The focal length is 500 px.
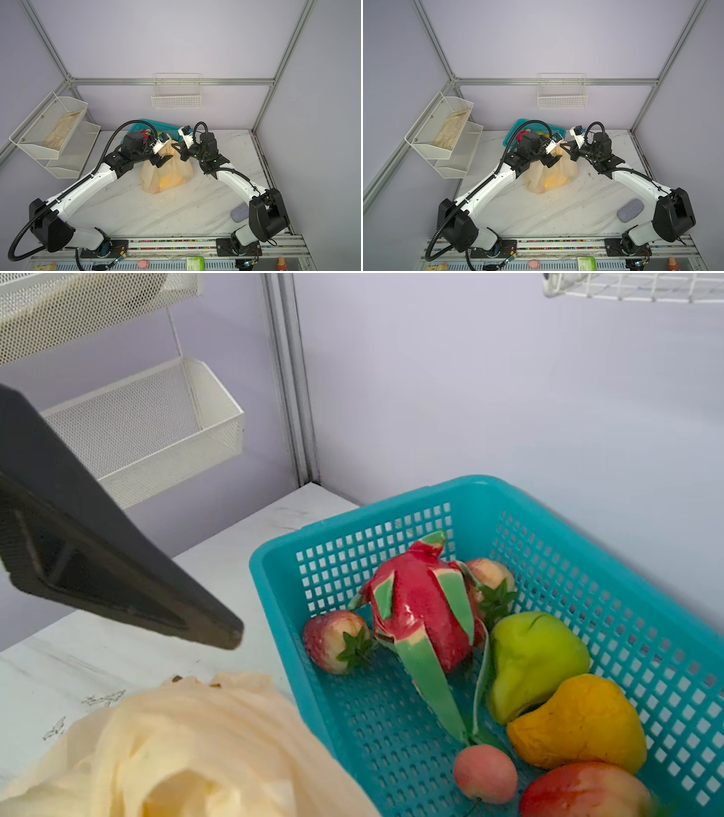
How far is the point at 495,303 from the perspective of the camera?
1.603 feet

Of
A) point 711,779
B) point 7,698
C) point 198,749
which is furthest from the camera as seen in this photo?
point 7,698

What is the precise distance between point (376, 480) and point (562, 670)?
377 mm

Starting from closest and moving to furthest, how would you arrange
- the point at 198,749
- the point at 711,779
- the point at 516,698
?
the point at 198,749 → the point at 711,779 → the point at 516,698

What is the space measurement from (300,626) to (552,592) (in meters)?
0.231

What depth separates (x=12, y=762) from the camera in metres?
0.429

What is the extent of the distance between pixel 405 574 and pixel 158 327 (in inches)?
16.52

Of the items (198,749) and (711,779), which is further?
(711,779)

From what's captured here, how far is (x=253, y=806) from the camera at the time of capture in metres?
0.073

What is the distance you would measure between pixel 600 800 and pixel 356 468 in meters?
0.506

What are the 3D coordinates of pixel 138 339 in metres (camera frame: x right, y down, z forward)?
(-0.273, -0.234, 0.582)

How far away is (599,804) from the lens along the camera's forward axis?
0.334m

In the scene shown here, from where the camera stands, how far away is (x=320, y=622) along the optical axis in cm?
47.9

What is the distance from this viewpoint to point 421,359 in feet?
1.894

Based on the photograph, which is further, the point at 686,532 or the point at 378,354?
the point at 378,354

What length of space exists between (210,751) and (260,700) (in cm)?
1.7

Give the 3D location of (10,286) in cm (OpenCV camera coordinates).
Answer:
(-28.4, -19.7, 36.9)

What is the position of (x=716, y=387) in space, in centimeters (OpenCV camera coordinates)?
(23.0, -9.7, 39.8)

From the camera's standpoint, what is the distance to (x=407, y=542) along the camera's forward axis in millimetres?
543

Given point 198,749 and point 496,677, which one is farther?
point 496,677

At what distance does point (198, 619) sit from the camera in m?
0.122

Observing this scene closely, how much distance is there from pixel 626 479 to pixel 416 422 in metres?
0.232

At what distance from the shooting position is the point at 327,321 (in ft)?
2.193
